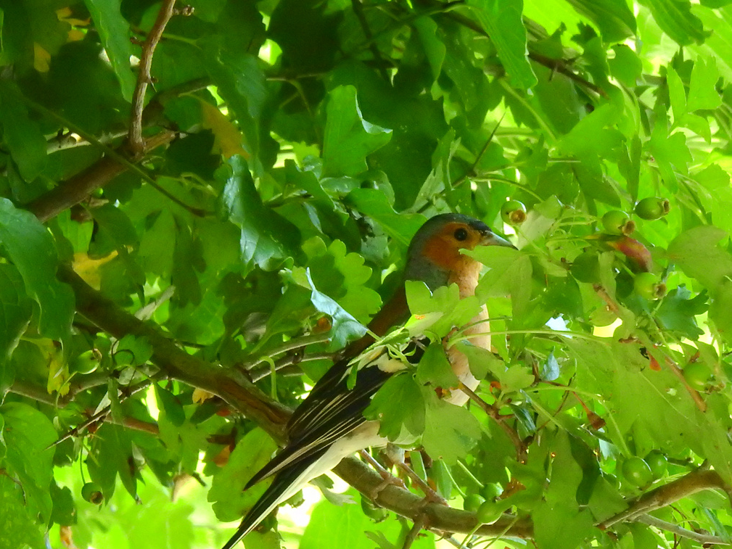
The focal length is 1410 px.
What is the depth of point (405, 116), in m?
0.429
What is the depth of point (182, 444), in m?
0.414
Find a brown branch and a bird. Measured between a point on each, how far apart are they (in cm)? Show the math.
Brown branch: at (272, 413), depth ≈ 40.9 cm
Bird: at (372, 369), depth ≈ 46.1 cm
Offset in the image plane ≈ 3.0 cm
Depth offset = 46.1 − 40.9 = 5.2 cm
Distance = √(offset in the image plane² + depth offset²) = √(3.0² + 5.2²) = 6.0 cm
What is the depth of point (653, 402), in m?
0.328
